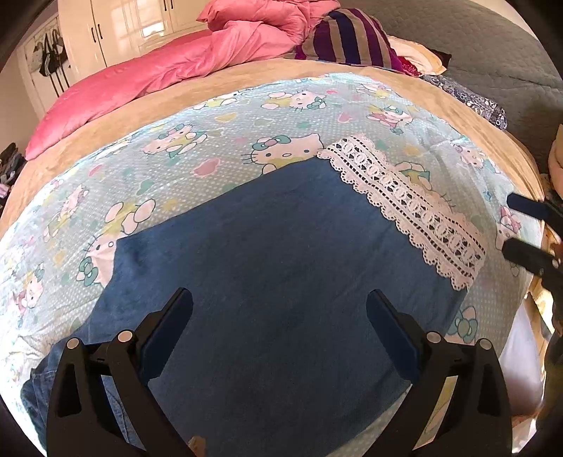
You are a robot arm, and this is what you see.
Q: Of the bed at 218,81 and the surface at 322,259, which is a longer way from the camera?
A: the bed at 218,81
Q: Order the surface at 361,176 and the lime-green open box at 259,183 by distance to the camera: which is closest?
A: can't see any lime-green open box
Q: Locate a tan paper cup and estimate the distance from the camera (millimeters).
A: not in view
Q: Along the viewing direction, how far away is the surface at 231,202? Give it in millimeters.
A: about 201 millimetres
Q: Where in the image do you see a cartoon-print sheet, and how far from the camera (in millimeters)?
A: 197,165, 252 millimetres
